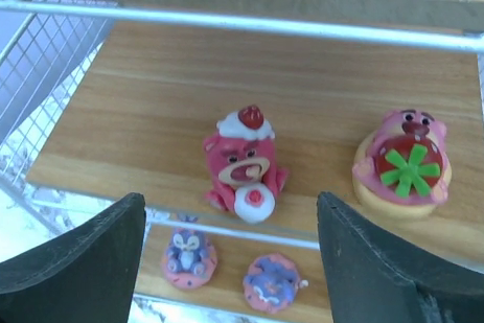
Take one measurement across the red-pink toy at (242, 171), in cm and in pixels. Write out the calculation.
Real span ≈ 5.8 cm
Edges: (223, 119), (260, 220)
Span in the image = sqrt((260 - 223)^2 + (220 - 119)^2) = 108 px
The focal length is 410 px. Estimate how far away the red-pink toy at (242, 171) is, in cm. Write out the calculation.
Depth = focal length * real span / span in the image = 410 * 5.8 / 108 = 22.0 cm
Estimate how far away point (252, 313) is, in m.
0.440
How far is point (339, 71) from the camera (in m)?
0.297
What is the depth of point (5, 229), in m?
0.528
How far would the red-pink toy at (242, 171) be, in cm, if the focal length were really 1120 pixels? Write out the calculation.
Depth = focal length * real span / span in the image = 1120 * 5.8 / 108 = 60.1 cm
